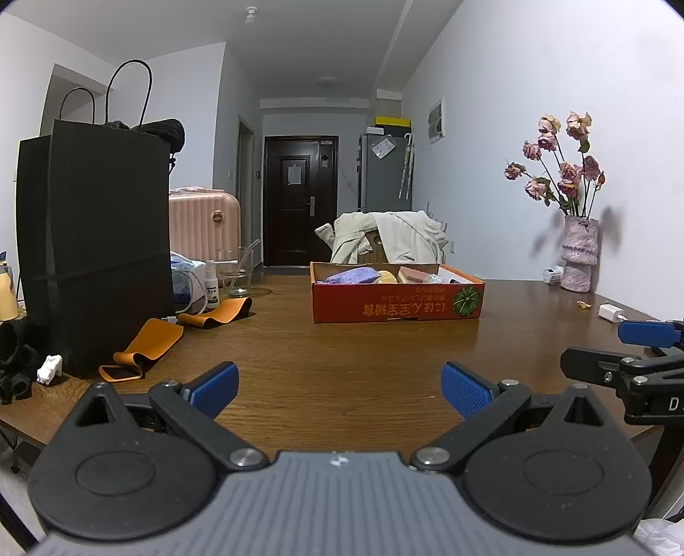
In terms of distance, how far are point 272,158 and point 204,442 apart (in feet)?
17.090

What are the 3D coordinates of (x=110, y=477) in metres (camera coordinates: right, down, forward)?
(-0.045, 0.037, 0.042)

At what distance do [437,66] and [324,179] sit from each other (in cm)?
288.8

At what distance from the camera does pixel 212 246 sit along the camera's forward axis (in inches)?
28.92

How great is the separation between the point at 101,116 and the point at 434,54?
347.0 cm

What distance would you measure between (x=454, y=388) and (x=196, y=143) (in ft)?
10.431

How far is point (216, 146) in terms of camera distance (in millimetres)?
2709

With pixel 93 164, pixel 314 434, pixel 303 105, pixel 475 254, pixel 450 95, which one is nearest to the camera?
pixel 314 434

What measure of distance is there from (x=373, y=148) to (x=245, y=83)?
1.884m

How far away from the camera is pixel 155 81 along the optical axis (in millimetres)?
2392

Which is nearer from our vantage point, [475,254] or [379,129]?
[475,254]

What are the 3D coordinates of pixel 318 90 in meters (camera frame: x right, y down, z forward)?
(-0.316, -2.803, 3.988)

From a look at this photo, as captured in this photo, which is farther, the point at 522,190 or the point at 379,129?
the point at 379,129

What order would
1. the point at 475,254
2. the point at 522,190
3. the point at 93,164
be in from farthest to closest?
the point at 475,254
the point at 522,190
the point at 93,164

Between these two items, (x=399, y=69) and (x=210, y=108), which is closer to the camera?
(x=210, y=108)

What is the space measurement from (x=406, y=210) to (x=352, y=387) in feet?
10.508

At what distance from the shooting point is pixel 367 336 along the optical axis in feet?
1.641

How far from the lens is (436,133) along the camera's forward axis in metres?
2.354

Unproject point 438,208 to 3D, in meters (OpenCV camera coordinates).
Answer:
(0.806, -0.634, 2.491)

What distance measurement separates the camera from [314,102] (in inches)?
169.55

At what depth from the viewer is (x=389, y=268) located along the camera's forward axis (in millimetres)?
765

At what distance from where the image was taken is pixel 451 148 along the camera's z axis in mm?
2105

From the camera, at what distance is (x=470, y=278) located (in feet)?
2.047
